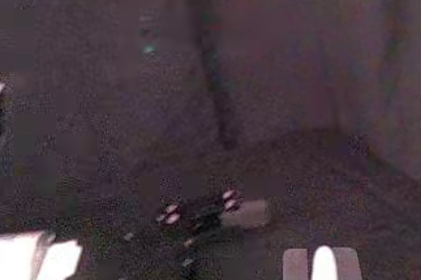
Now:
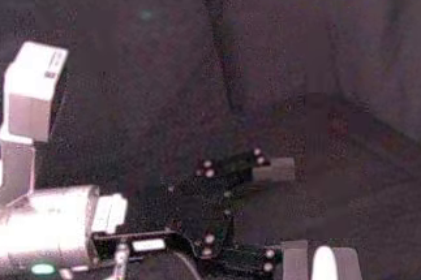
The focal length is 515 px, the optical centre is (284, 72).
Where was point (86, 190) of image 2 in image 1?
[36, 237]
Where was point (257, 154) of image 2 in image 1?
[226, 197]
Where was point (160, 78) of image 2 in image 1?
[150, 113]
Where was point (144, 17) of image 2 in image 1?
[131, 50]
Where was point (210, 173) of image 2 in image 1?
[173, 219]
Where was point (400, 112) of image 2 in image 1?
[401, 146]
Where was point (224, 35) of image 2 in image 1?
[216, 68]
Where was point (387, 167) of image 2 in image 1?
[381, 206]
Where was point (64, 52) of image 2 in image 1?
out of view
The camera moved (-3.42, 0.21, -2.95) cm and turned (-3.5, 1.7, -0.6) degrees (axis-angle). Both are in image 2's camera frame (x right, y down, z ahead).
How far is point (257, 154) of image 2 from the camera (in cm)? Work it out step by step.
Same point in image 1: (226, 197)
Lens distortion: small
With the camera's turn undone = (226, 197) rotated by (3.5, -1.7, 0.6) degrees = (210, 164)
Shift in x = 210 - 257 = -47 px
Pixels from centre = 210 - 284 = -74 px
Depth = (focal length · move right - pixels from centre · move ahead) / shift = (515 · (-3.42) - (-74) · (-2.95)) / (-47) = (-1761.3 - 218.3) / (-47) = -1979.6 / (-47) = 42.1 cm
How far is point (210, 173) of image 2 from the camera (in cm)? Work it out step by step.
Same point in image 1: (173, 219)
Lens distortion: small
With the camera's turn undone = (173, 219) rotated by (3.5, -1.7, 0.6) degrees = (157, 185)
Shift in x = 157 - 210 = -53 px
Pixels from centre = 157 - 284 = -127 px
Depth = (focal length · move right - pixels from centre · move ahead) / shift = (515 · (-3.42) - (-127) · (-2.95)) / (-53) = (-1761.3 - 374.65) / (-53) = -2135.95 / (-53) = 40.3 cm
